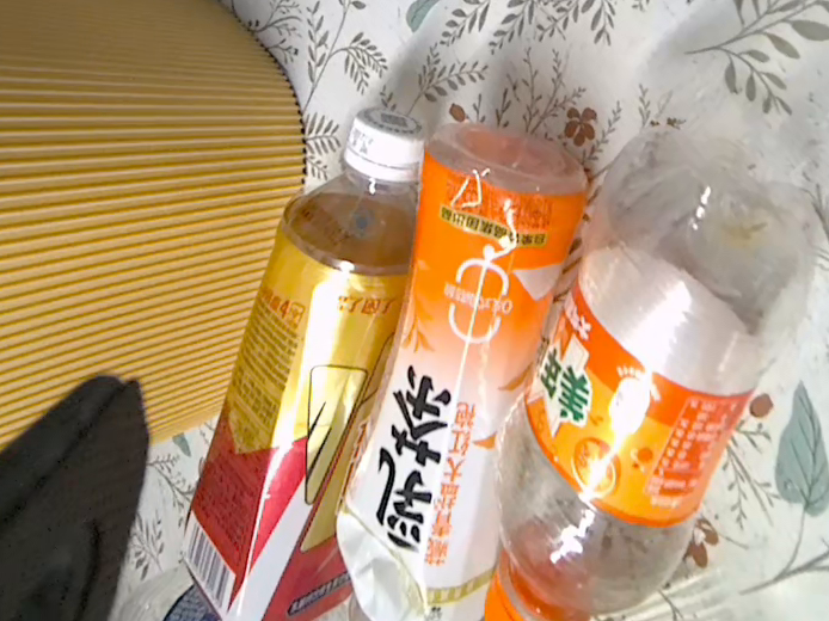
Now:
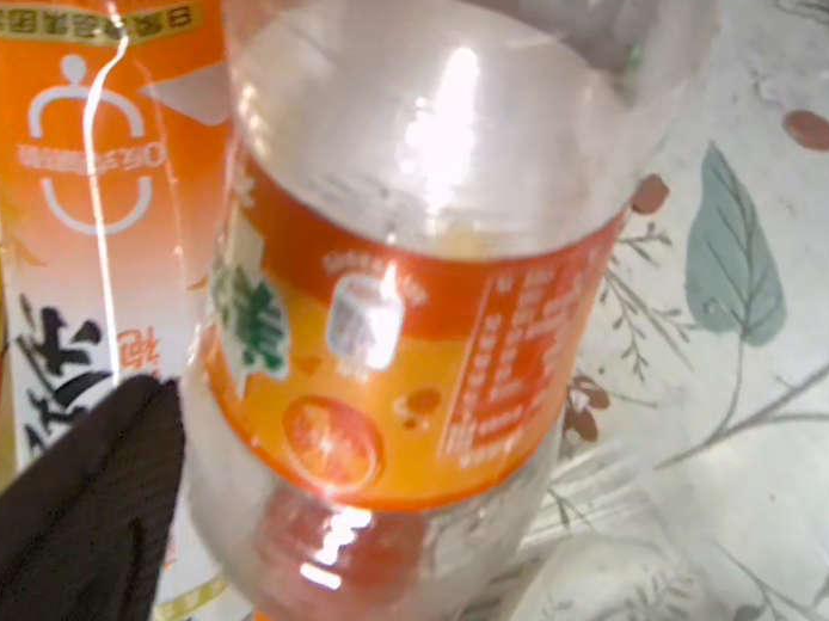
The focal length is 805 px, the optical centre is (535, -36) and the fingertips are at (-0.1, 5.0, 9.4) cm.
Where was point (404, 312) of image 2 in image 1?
[649, 403]
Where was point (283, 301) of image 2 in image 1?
[591, 385]
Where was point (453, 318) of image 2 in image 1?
[668, 413]
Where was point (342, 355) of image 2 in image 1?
[614, 418]
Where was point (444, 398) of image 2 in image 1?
[654, 457]
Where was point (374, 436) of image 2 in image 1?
[617, 468]
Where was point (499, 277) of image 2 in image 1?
[693, 399]
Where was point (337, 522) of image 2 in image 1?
[588, 513]
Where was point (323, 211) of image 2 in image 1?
[622, 345]
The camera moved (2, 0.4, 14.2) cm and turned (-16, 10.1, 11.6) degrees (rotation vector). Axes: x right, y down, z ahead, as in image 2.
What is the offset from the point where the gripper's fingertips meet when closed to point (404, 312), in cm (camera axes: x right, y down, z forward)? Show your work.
Same point in image 1: (649, 403)
Lens distortion: small, but non-square pixels can throw off triangulation
Estimated depth ≈ 9.3 cm
Right of the camera ≈ -1.5 cm
Down from the camera ≈ 3.8 cm
From the fingertips = (right, down, depth) - fingertips = (-1.5, 3.8, 9.3) - (-0.1, 5.0, 9.4) = (-1.4, -1.2, -0.1) cm
Would the fingertips close on that exact spot? maybe
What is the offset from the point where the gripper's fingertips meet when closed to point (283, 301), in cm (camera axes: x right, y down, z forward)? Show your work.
Same point in image 1: (591, 385)
Lens distortion: small
Corrected for the turn = (591, 385) rotated by (16, -10.1, -11.6) degrees = (504, 125)
Shift in x = 504 - 283 = 221 px
Pixels from centre = 504 - 535 = -31 px
Depth = (focal length · move right - pixels from centre · move ahead) / shift = (805 · 2 - (-31) · 14.2) / 221 = (1610 - (-440.2)) / 221 = 2050.2 / 221 = 9.3 cm
Right of the camera ≈ -2.9 cm
Down from the camera ≈ 3.6 cm
From the fingertips = (right, down, depth) - fingertips = (-2.9, 3.6, 9.3) - (-0.1, 5.0, 9.4) = (-2.8, -1.4, -0.1) cm
Would the fingertips close on that exact spot? maybe
